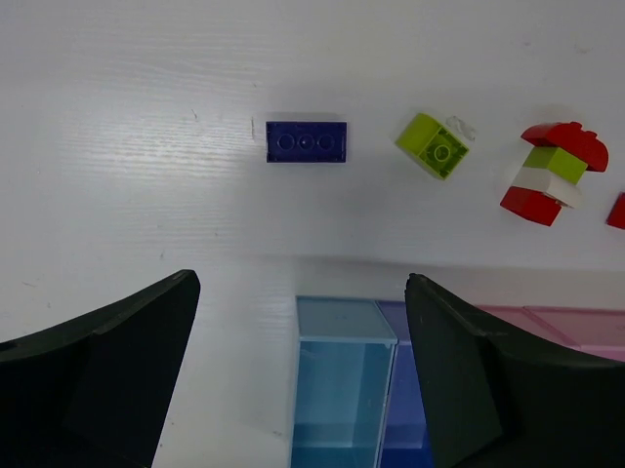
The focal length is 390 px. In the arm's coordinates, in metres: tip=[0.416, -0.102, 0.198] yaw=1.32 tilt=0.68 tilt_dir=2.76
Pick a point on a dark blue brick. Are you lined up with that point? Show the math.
Dark blue brick: pixel (306, 143)
Going straight down, the gripper lands at: (284, 212)
Gap right in the image: about 0.017 m
Gap up in the image: about 0.057 m
Image right, in the arm's axes = (cos(yaw), sin(yaw)) = (cos(1.32), sin(1.32)) = (0.248, 0.969)
Image up, in the arm's axes = (-sin(yaw), cos(yaw)) = (-0.969, 0.248)
Move = gap right * image right + gap up * image up = 0.017 * (0.248, 0.969) + 0.057 * (-0.969, 0.248) = (-0.051, 0.031) m
Target = tip + move = (0.416, -0.102) + (-0.051, 0.031) = (0.365, -0.071) m
Length of the move = sqrt((-0.051)^2 + 0.031^2) = 0.060 m
Lined up (within 0.02 m)? 0.060 >= 0.02, so no
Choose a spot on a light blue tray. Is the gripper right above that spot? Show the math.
Light blue tray: pixel (337, 389)
Going straight down, the gripper lands at: (284, 212)
Gap right in the image: about 0.050 m
Gap up in the image: about -0.175 m
Image right, in the arm's axes = (cos(yaw), sin(yaw)) = (cos(1.32), sin(1.32)) = (0.248, 0.969)
Image up, in the arm's axes = (-sin(yaw), cos(yaw)) = (-0.969, 0.248)
Move = gap right * image right + gap up * image up = 0.050 * (0.248, 0.969) + (-0.175) * (-0.969, 0.248) = (0.182, 0.005) m
Target = tip + move = (0.416, -0.102) + (0.182, 0.005) = (0.598, -0.097) m
Length of the move = sqrt(0.182^2 + 0.005^2) = 0.182 m
Lined up (within 0.02 m)? 0.182 >= 0.02, so no
